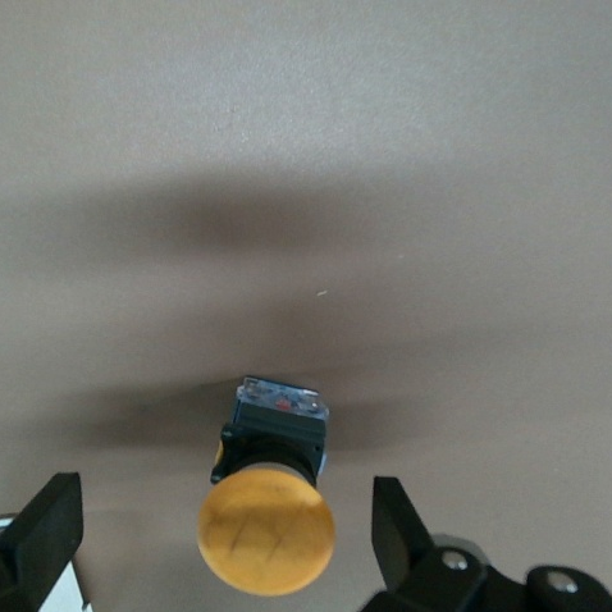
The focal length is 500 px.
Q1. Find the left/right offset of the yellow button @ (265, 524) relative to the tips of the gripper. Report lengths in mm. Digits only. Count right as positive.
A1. +11

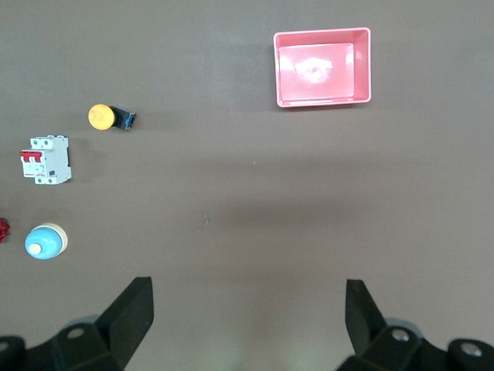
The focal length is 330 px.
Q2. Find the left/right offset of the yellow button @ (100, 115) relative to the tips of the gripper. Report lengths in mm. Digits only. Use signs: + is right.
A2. -249

